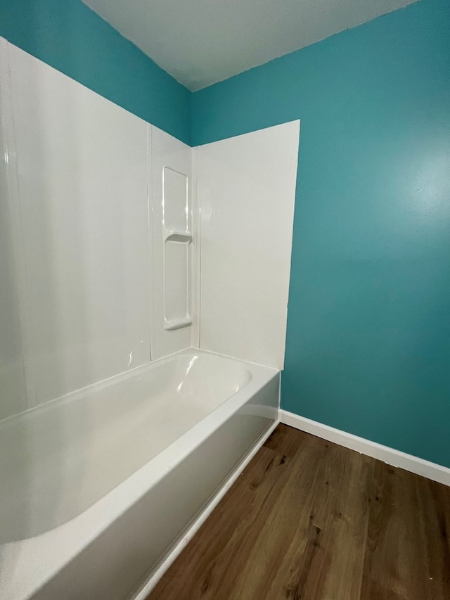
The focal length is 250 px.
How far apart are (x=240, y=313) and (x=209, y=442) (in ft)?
3.15

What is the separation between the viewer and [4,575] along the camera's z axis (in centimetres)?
58

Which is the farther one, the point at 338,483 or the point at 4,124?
the point at 338,483

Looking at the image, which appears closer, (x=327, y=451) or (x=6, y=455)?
(x=6, y=455)

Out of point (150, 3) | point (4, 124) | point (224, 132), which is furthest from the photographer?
point (224, 132)

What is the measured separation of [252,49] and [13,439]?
7.69 ft

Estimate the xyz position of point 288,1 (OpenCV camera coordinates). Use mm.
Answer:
(301, -1409, 1205)

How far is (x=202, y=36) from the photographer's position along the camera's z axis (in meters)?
1.41

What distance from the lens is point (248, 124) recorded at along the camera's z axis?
1685 mm

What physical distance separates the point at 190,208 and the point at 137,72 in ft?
2.72

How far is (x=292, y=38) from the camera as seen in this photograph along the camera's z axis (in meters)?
1.40

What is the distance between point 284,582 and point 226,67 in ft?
8.53

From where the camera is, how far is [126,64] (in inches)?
57.1

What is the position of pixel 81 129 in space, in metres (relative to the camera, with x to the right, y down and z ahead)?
(-0.71, -0.84, 1.26)

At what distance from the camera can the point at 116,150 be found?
1.42 m

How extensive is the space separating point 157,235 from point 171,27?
1092 mm

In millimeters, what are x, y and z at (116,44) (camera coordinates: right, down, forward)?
(-590, -1386, 1385)

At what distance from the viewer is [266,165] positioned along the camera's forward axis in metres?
1.65

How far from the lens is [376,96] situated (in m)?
1.30

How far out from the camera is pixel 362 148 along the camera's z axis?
53.5 inches

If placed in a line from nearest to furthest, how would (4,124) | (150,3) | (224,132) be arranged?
(4,124) → (150,3) → (224,132)

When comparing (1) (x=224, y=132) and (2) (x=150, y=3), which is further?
(1) (x=224, y=132)

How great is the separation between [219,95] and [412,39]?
1.10 meters
